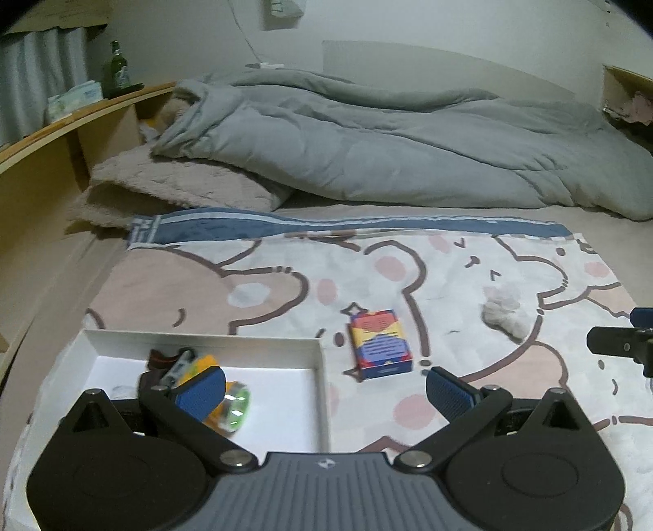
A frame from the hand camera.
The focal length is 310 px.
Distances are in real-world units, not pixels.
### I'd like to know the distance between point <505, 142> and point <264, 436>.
The distance is about 33.2 in.

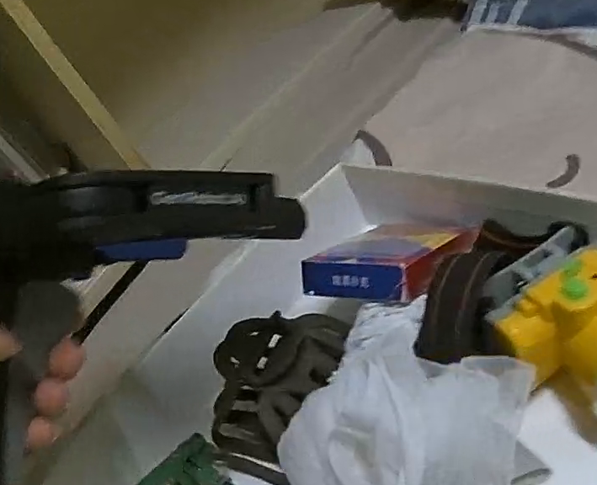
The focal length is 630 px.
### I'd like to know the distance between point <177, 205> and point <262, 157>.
The distance is about 15.4 in.

